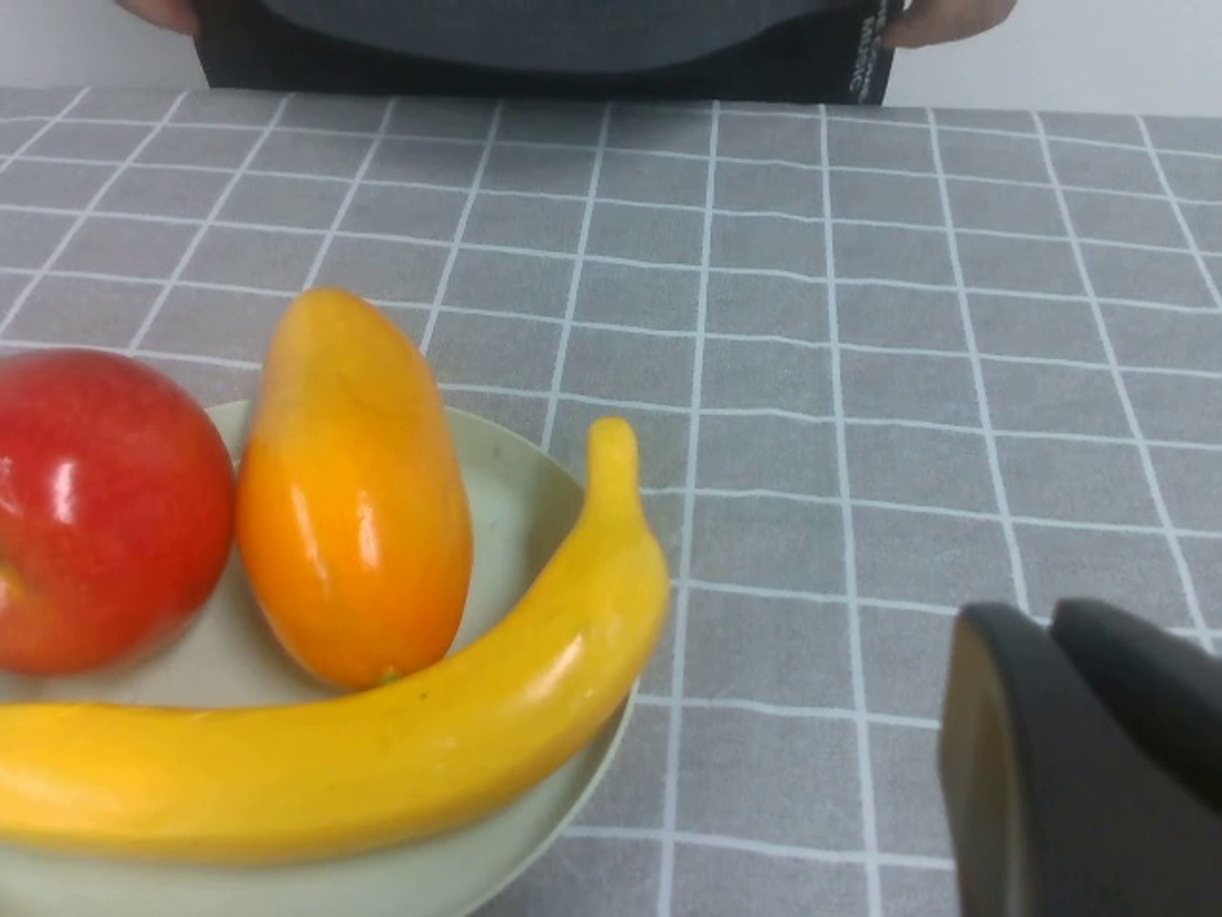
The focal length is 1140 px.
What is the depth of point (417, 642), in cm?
28.4
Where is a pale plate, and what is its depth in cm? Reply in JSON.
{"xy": [226, 663], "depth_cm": 31.5}
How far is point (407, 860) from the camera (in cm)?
27.7
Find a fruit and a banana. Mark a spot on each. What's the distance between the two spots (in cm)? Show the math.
Fruit: pixel (117, 469), depth: about 28.0 cm
Banana: pixel (401, 763), depth: about 25.7 cm
Gap across the image: about 9.8 cm
Depth gap = 28.0 - 25.7 = 2.3 cm
Distance = sqrt(gap across the image^2 + depth gap^2) = sqrt(9.8^2 + 2.3^2) = 10.1 cm
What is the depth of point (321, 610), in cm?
27.7
